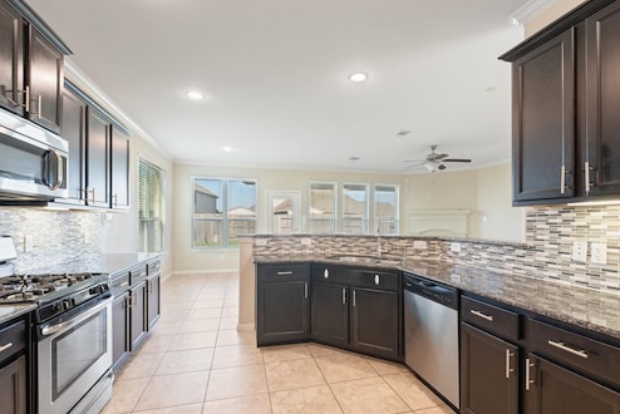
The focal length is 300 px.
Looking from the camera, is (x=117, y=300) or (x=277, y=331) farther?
(x=277, y=331)

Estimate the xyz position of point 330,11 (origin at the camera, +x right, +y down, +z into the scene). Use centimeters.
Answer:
(14, -128, 206)

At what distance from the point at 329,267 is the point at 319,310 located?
0.47 m

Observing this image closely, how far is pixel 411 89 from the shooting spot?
10.7 ft

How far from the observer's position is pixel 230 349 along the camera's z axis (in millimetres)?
2972

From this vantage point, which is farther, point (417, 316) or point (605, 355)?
point (417, 316)

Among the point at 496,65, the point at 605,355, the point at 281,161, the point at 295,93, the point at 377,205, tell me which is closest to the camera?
the point at 605,355

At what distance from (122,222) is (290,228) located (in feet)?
13.7

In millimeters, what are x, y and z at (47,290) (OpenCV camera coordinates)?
(-1404, 454, 1610)

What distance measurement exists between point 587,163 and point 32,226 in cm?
371

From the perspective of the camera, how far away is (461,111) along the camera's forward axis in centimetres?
395

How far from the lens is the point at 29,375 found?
1387mm

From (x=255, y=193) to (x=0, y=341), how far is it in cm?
641

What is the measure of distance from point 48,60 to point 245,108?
2.06 meters

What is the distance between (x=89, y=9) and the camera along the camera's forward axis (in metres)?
2.07

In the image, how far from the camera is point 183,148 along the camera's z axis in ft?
19.8

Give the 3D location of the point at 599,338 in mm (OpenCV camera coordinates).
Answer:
(1130, 515, 1131)

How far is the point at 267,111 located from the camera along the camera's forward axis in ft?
12.9

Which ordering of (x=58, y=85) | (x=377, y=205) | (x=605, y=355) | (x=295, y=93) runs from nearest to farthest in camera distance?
(x=605, y=355), (x=58, y=85), (x=295, y=93), (x=377, y=205)

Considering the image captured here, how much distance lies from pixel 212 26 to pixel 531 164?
7.58 feet

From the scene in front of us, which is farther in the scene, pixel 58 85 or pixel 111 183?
pixel 111 183

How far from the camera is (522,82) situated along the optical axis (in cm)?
187

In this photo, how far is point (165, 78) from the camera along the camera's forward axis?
3061mm
